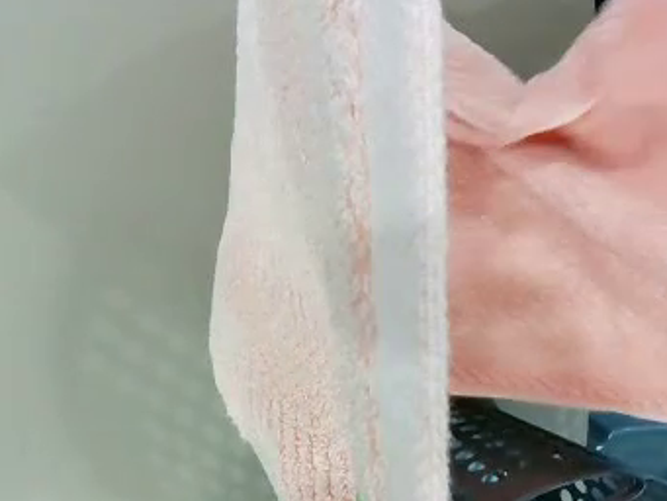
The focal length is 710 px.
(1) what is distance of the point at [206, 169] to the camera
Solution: 475 millimeters
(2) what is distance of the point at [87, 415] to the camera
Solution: 473 millimeters
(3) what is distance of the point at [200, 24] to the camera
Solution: 462 millimeters
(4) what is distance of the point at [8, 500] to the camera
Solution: 464 millimeters
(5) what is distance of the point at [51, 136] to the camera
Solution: 446 millimeters
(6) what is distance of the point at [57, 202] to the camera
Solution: 452 millimeters
